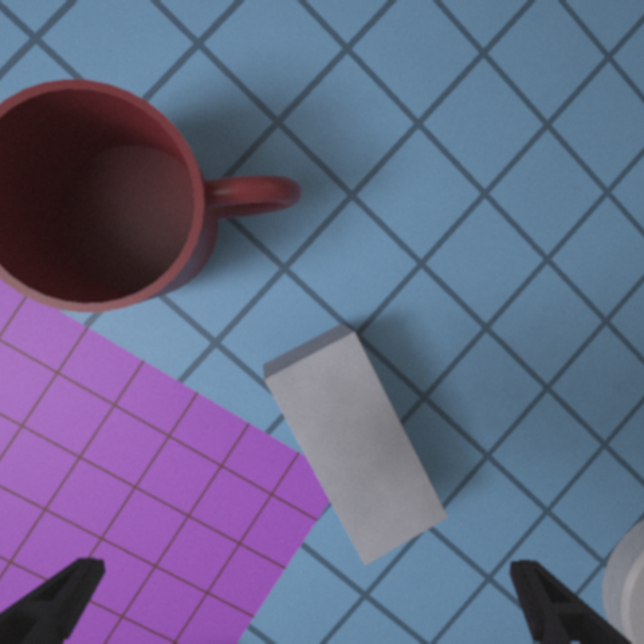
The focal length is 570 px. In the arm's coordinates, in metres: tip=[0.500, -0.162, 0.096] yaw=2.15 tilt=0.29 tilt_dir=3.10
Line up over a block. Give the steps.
Block: at (354, 442)
Going straight down, the gripper lands at: (278, 412)
Error right in the picture: about 0.032 m
Error up in the picture: about -0.006 m
Picture right, in the arm's axes = (cos(yaw), sin(yaw)) = (cos(2.15), sin(2.15)) = (-0.547, 0.837)
Picture up, in the arm's axes = (-sin(yaw), cos(yaw)) = (-0.837, -0.547)
Move = error right * picture right + error up * picture up = 0.032 * (-0.547, 0.837) + (-0.006) * (-0.837, -0.547) = (-0.012, 0.030) m
New position = tip + move = (0.500, -0.162) + (-0.012, 0.030) = (0.488, -0.132) m
Distance to move = sqrt((-0.012)^2 + 0.030^2) = 0.032 m
Lined up before moving (within 0.02 m)? 0.032 >= 0.02, so no
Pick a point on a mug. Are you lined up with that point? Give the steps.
Mug: at (95, 197)
Going straight down, the gripper lands at: (278, 412)
Error right in the picture: about -0.083 m
Error up in the picture: about 0.106 m
Picture right, in the arm's axes = (cos(yaw), sin(yaw)) = (cos(2.15), sin(2.15)) = (-0.547, 0.837)
Picture up, in the arm's axes = (-sin(yaw), cos(yaw)) = (-0.837, -0.547)
Move = error right * picture right + error up * picture up = -0.083 * (-0.547, 0.837) + 0.106 * (-0.837, -0.547) = (-0.043, -0.127) m
New position = tip + move = (0.500, -0.162) + (-0.043, -0.127) = (0.457, -0.289) m
Distance to move = sqrt((-0.043)^2 + (-0.127)^2) = 0.134 m
Lined up (within 0.02 m)? 0.134 >= 0.02, so no
